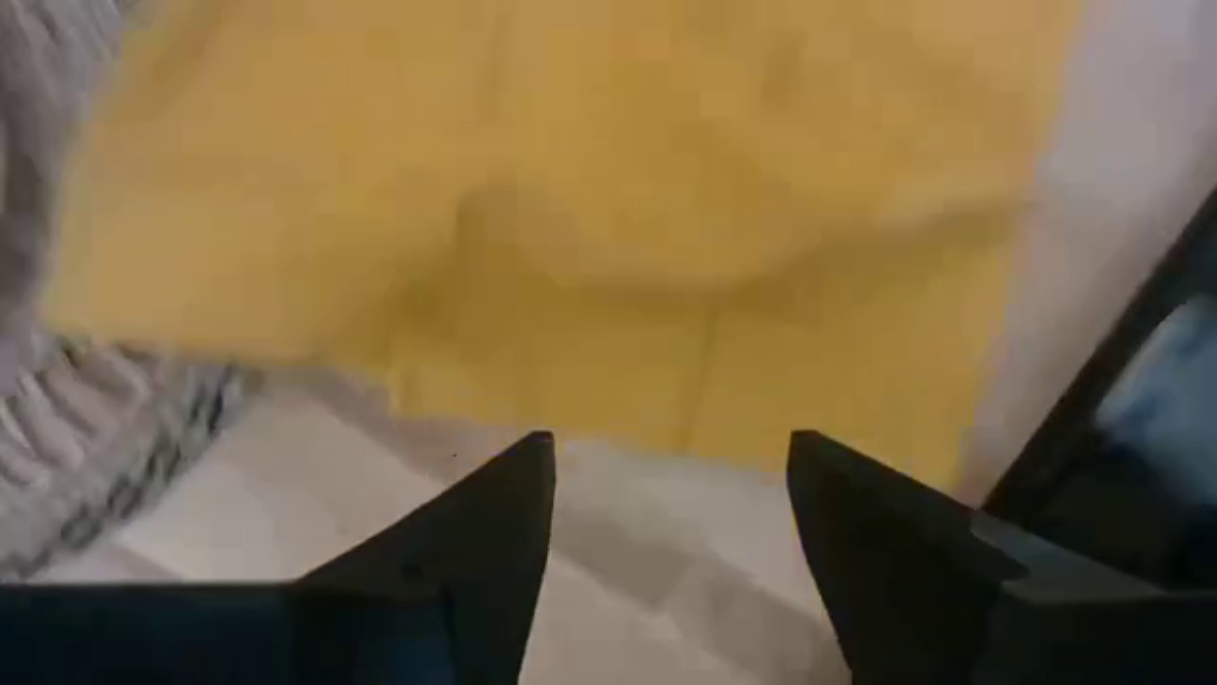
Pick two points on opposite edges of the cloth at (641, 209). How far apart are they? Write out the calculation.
Actual size: about 33.3 cm
Endpoints: (77, 160), (1007, 242)
Size in pixels = sqrt((1007 - 77)^2 + (242 - 160)^2) = 934 px
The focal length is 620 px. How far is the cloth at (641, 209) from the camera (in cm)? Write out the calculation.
Depth = focal length * actual size / size in pixels = 620 * 33.3 / 934 = 22.1 cm
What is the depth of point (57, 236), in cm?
20.9
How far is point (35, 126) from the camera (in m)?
0.209
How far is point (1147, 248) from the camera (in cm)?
23.2
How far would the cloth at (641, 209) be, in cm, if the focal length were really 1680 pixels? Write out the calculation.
Depth = focal length * actual size / size in pixels = 1680 * 33.3 / 934 = 59.9 cm
